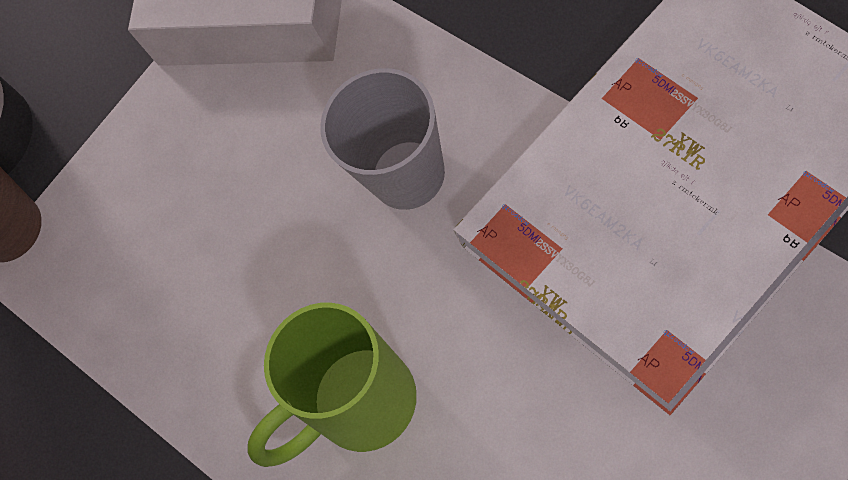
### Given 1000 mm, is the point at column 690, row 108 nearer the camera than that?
Yes.

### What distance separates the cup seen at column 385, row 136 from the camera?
791 mm.

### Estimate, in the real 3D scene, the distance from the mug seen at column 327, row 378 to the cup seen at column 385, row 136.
164 mm.

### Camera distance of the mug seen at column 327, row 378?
754 mm.

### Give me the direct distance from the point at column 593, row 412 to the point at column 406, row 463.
117 mm.

